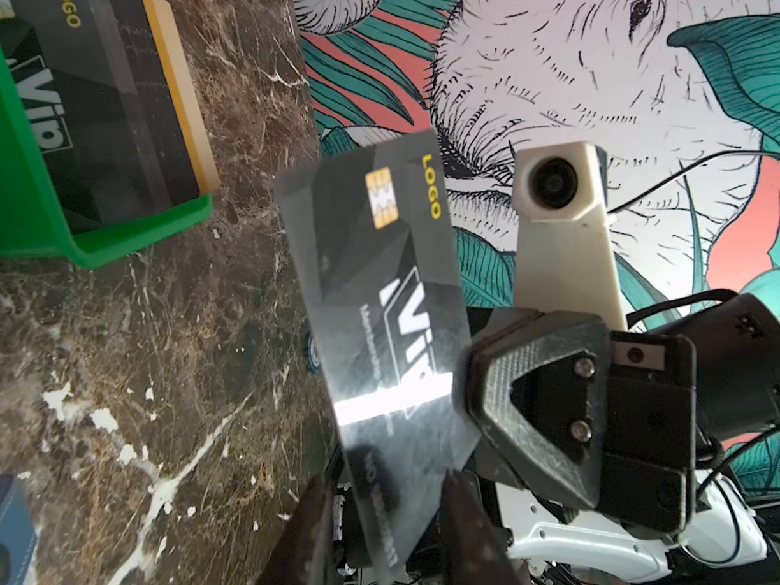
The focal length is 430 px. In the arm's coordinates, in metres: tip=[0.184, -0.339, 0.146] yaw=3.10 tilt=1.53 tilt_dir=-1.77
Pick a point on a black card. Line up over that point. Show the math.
Black card: pixel (396, 403)
Going straight down, the gripper lands at: (378, 496)
Error right in the picture ~ -0.014 m, ignoring height (the point only appears right of the landing spot because of the viewpoint)
Error up in the picture ~ 0.010 m
Picture right, in the arm's axes = (cos(yaw), sin(yaw)) = (cos(3.10), sin(3.10)) = (-0.999, 0.042)
Picture up, in the arm's axes = (-sin(yaw), cos(yaw)) = (-0.042, -0.999)
Move = error right * picture right + error up * picture up = -0.014 * (-0.999, 0.042) + 0.010 * (-0.042, -0.999) = (0.014, -0.011) m
New position = tip + move = (0.184, -0.339) + (0.014, -0.011) = (0.198, -0.350) m
Length of the move = sqrt(0.014**2 + (-0.011)**2) = 0.018 m
Lined up before the move (within 0.02 m)? 0.018 < 0.02, so yes
